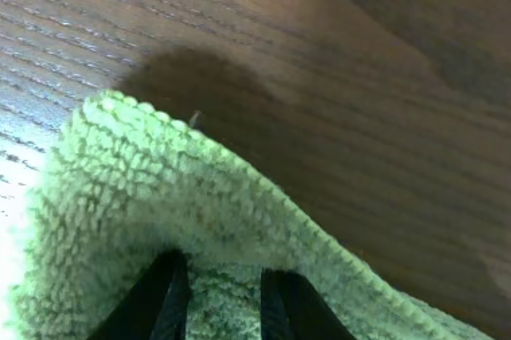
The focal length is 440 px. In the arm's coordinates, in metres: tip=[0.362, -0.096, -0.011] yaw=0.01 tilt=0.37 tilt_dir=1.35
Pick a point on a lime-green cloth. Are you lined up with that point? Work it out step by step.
Lime-green cloth: pixel (143, 191)
Going straight down, the gripper lands at: (215, 270)
Offset right in the picture: about -0.016 m
Offset up in the picture: about 0.018 m
Picture right, in the arm's axes = (cos(yaw), sin(yaw)) = (cos(0.01), sin(0.01)) = (1.000, 0.010)
Picture up, in the arm's axes = (-sin(yaw), cos(yaw)) = (-0.010, 1.000)
Move = offset right * picture right + offset up * picture up = -0.016 * (1.000, 0.010) + 0.018 * (-0.010, 1.000) = (-0.016, 0.018) m
New position = tip + move = (0.362, -0.096) + (-0.016, 0.018) = (0.346, -0.078) m
Length of the move = sqrt((-0.016)^2 + 0.018^2) = 0.024 m
Lined up (within 0.02 m)? 0.024 >= 0.02, so no
